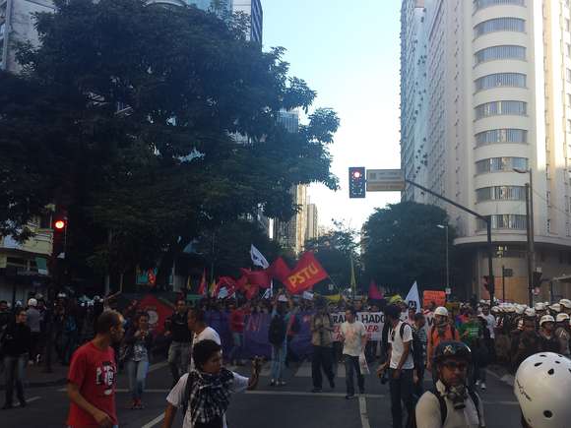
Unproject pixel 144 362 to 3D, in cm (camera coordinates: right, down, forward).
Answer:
(-234, 247, 1160)

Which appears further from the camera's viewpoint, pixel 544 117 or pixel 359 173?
pixel 544 117

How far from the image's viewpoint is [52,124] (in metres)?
22.1

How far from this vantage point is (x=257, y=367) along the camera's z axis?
28.0 feet

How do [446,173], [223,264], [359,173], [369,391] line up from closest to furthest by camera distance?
1. [369,391]
2. [359,173]
3. [223,264]
4. [446,173]

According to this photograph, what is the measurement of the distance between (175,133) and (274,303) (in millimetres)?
8107

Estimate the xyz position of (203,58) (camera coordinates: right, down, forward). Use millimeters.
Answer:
(-2660, -5044, 22551)

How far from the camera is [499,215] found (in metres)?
58.1

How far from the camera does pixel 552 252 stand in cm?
6155

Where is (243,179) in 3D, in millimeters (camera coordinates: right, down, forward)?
(-1303, -1076, 21660)

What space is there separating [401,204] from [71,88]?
4567 cm

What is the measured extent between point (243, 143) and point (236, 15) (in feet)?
16.9

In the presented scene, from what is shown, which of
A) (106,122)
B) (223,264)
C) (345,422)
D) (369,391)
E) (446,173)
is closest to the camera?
(345,422)

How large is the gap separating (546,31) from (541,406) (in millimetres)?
65451

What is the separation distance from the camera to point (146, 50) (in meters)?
22.9

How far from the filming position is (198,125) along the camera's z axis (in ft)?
76.5

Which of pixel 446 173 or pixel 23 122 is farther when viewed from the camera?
pixel 446 173

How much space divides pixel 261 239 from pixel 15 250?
2720 centimetres

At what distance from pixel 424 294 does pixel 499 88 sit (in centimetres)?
3442

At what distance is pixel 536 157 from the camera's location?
194 ft

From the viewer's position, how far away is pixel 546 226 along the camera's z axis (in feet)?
195

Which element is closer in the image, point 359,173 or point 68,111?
point 359,173

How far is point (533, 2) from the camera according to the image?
60157 mm
